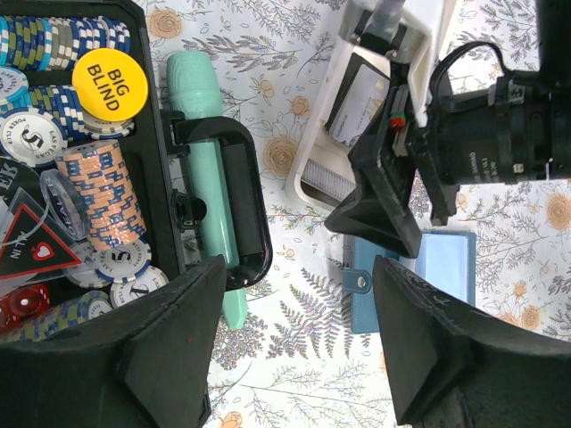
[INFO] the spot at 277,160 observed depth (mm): 372
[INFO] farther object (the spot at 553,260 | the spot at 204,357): spot at 553,260
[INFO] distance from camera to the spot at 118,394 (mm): 64
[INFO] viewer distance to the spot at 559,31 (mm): 152
